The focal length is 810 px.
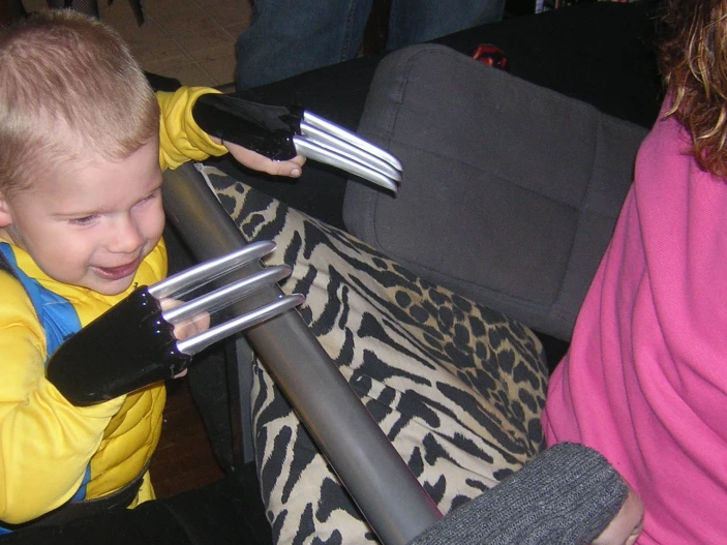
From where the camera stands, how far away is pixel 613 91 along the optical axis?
163 centimetres

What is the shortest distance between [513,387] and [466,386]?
18cm

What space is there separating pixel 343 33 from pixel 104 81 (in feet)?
3.11

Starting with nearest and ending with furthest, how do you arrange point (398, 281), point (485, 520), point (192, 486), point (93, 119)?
point (485, 520), point (93, 119), point (398, 281), point (192, 486)

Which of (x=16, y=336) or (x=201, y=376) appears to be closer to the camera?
(x=16, y=336)

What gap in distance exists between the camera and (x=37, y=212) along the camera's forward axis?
74 cm

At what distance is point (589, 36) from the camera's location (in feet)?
5.31

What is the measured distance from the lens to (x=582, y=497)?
603 millimetres

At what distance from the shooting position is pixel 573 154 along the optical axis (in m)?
1.39

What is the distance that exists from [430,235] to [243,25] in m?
1.75

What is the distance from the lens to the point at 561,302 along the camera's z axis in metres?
1.30

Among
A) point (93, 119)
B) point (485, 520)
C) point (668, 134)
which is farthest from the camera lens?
point (668, 134)

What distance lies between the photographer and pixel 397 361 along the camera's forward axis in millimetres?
970

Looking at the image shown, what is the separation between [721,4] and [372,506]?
572 mm

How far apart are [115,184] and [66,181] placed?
4cm

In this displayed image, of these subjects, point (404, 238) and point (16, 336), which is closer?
point (16, 336)

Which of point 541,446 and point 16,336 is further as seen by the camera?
point 541,446

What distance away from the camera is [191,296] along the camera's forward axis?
638 mm

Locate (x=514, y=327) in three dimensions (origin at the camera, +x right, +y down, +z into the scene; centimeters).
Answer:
(24, 9, 128)

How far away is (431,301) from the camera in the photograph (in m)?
1.18

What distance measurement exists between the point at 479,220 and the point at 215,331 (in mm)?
733

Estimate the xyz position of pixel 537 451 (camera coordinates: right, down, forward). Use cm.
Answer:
(24, 25, 113)

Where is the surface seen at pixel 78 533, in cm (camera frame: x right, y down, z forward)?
(-27, 25, 76)
